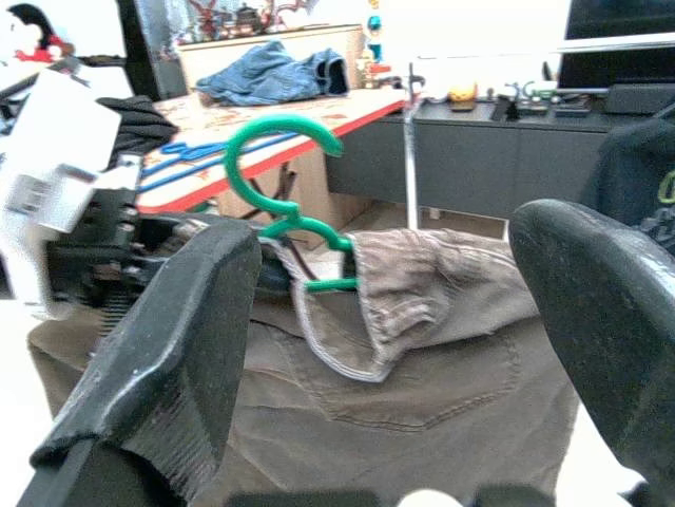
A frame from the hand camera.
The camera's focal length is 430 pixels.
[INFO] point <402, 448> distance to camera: 22.8 cm
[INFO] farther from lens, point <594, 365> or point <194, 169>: Point <194, 169>
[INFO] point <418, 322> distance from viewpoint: 18.0 cm
